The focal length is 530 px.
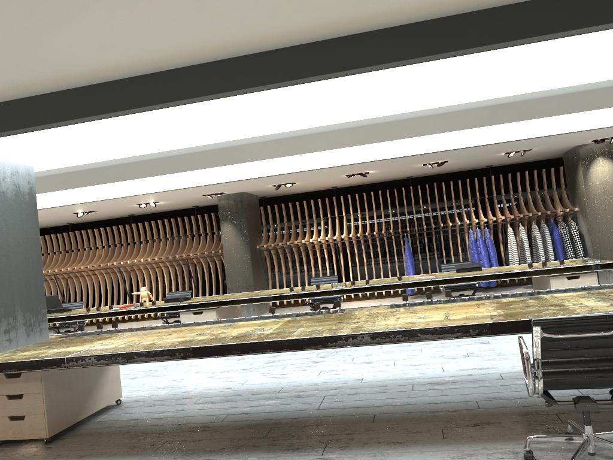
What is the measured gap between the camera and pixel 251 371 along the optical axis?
20.6 ft

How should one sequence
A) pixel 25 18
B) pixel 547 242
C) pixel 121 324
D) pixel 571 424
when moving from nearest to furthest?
pixel 25 18
pixel 571 424
pixel 547 242
pixel 121 324

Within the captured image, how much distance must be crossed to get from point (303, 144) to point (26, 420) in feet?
13.5

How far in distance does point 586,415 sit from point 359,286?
14.9 feet

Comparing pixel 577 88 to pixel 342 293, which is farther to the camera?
pixel 342 293

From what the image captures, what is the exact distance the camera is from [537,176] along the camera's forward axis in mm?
17937

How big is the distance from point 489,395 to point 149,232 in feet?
36.1

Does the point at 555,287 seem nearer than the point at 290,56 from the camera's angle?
No

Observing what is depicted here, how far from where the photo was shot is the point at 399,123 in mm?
6379

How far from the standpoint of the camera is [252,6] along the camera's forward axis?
120 inches

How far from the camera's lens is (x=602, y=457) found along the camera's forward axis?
9.88 feet

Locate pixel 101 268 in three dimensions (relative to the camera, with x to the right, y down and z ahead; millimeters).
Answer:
(-5294, 1217, 13705)

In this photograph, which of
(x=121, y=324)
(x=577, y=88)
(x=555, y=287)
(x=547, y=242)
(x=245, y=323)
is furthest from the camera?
(x=121, y=324)

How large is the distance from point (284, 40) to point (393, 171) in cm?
801

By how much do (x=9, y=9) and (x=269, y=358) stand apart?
16.9ft

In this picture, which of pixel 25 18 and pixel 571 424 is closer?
pixel 25 18

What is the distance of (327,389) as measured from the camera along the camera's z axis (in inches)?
201

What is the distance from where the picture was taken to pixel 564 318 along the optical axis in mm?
2763

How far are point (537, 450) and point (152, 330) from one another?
3540 mm

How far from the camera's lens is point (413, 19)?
3480 millimetres

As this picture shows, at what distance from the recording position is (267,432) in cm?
408

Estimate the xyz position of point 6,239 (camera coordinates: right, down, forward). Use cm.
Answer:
(-284, 18, 504)

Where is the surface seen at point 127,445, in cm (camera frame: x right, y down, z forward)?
(-140, 175, 414)
